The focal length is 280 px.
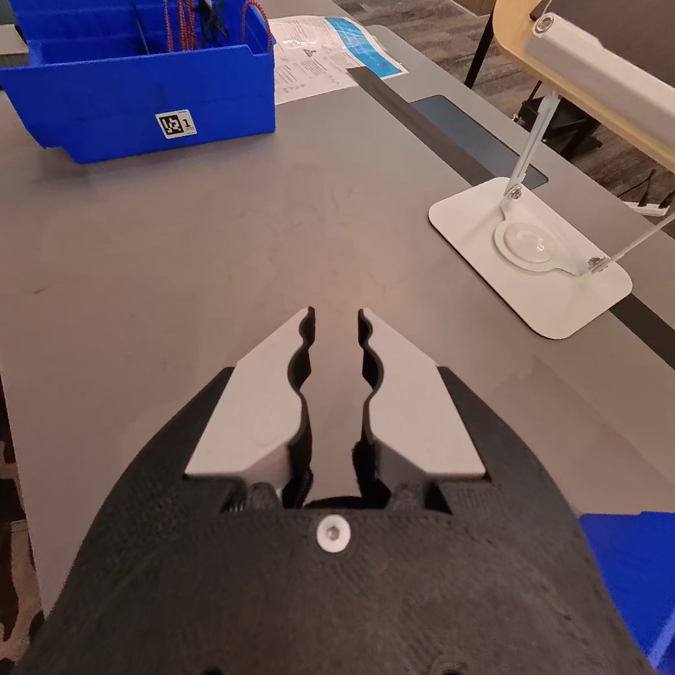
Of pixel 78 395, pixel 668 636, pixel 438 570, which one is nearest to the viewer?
pixel 438 570

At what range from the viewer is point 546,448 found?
259mm

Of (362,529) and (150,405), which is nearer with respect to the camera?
(362,529)

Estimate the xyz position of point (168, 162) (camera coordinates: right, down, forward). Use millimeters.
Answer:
(-229, -237, 384)

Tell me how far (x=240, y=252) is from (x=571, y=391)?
1.257 feet

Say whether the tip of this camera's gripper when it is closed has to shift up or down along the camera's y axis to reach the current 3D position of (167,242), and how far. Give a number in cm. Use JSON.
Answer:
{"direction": "up", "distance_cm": 9.5}

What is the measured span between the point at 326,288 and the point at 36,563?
1.040 ft

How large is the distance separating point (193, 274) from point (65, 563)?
0.848 feet

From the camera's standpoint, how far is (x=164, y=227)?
338 mm

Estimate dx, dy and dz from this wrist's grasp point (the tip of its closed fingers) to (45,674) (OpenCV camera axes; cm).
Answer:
(-4.0, 6.0, -11.4)

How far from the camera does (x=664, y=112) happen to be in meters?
0.183

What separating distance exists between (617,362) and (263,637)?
0.406 meters

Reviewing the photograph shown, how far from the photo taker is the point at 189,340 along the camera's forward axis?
0.280 m

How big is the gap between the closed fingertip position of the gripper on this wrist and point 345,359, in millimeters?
136

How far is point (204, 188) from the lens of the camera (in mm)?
369

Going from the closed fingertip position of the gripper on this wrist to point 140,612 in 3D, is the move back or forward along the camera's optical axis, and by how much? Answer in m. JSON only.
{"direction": "back", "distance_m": 0.112}

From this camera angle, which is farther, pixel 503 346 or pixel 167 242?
pixel 167 242

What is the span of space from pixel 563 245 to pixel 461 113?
1.002 feet

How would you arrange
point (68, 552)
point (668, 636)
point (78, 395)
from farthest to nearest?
point (78, 395) > point (68, 552) > point (668, 636)

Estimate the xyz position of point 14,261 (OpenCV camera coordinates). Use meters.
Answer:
(-0.346, -0.081, 0.303)

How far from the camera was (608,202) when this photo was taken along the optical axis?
41.2 centimetres

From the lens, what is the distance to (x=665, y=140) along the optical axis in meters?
0.193

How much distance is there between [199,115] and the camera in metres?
0.369

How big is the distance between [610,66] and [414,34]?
289.2 cm

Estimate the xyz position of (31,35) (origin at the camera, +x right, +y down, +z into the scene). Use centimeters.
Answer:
(-41.5, -41.0, 38.4)

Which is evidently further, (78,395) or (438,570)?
(78,395)

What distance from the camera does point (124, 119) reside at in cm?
34.3
